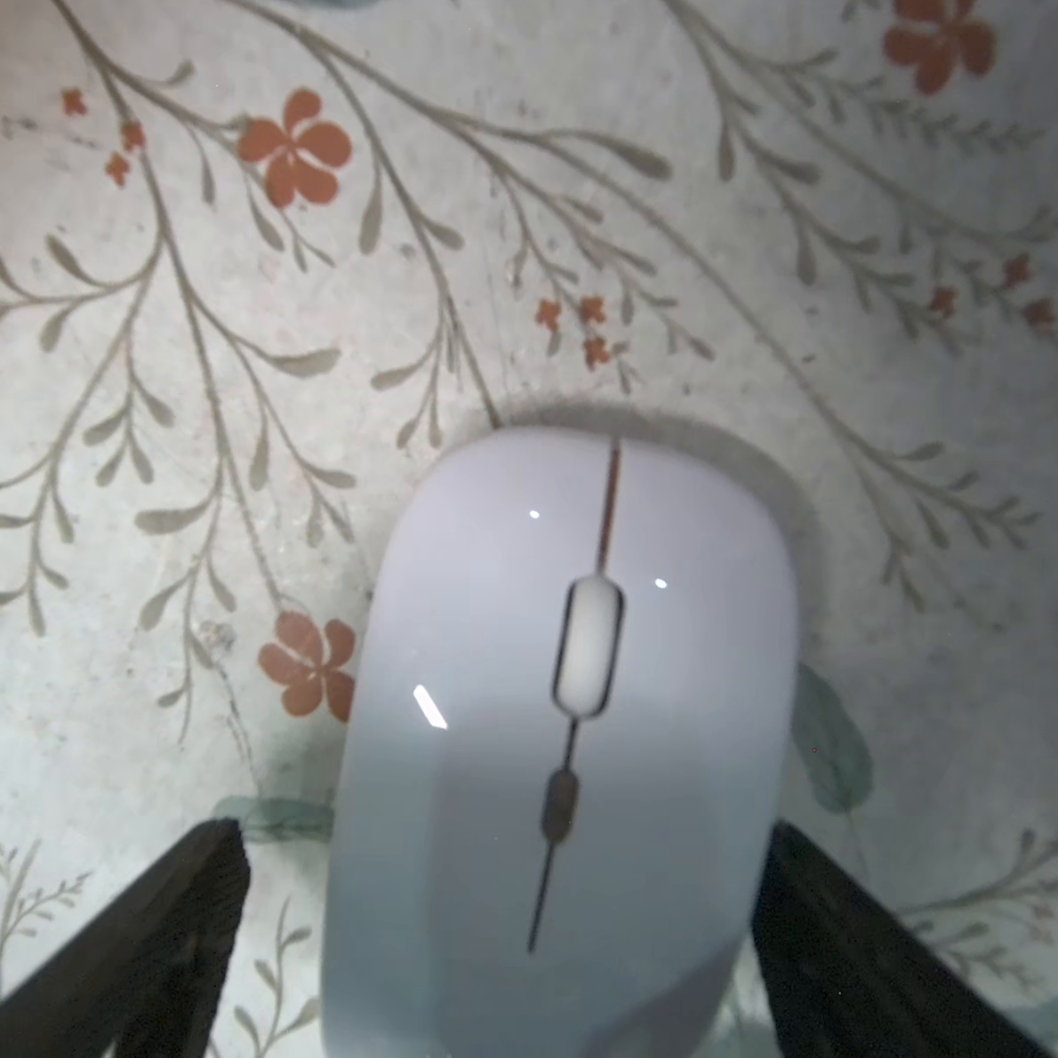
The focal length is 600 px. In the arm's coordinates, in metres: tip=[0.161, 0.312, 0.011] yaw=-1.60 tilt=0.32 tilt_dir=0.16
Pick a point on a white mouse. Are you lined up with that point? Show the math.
White mouse: at (565, 756)
Where the gripper would land: (504, 855)
Gap right in the image ≈ 0.008 m
Gap up in the image ≈ 0.027 m
Image right, in the arm's axes = (cos(yaw), sin(yaw)) = (cos(-1.60), sin(-1.60)) = (-0.029, -1.000)
Image up, in the arm's axes = (-sin(yaw), cos(yaw)) = (1.000, -0.029)
Move = gap right * image right + gap up * image up = 0.008 * (-0.029, -1.000) + 0.027 * (1.000, -0.029) = (0.027, -0.009) m
Target = tip + move = (0.161, 0.312) + (0.027, -0.009) = (0.188, 0.303) m
Distance to move = sqrt(0.027^2 + (-0.009)^2) = 0.028 m
Lined up (within 0.02 m)? 0.028 >= 0.02, so no
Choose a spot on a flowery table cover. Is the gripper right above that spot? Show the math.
Flowery table cover: at (949, 255)
Where the gripper would land: (504, 855)
Gap right in the image ≈ 0.060 m
Gap up in the image ≈ 0.086 m
Image right, in the arm's axes = (cos(yaw), sin(yaw)) = (cos(-1.60), sin(-1.60)) = (-0.029, -1.000)
Image up, in the arm's axes = (-sin(yaw), cos(yaw)) = (1.000, -0.029)
Move = gap right * image right + gap up * image up = 0.060 * (-0.029, -1.000) + 0.086 * (1.000, -0.029) = (0.084, -0.062) m
Target = tip + move = (0.161, 0.312) + (0.084, -0.062) = (0.245, 0.250) m
Distance to move = sqrt(0.084^2 + (-0.062)^2) = 0.104 m
Lined up (within 0.02 m)? 0.104 >= 0.02, so no
